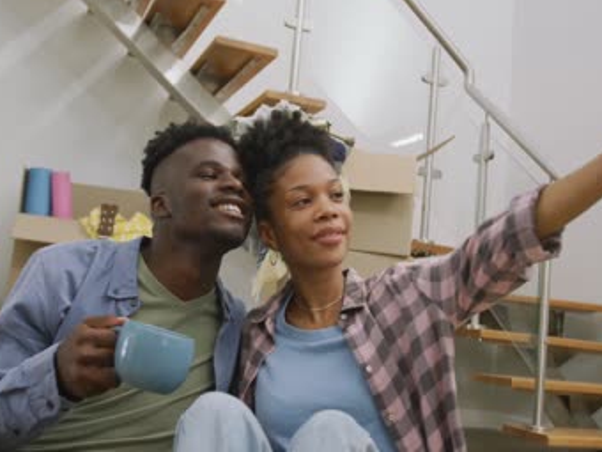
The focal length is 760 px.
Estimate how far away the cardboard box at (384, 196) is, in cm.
273.0
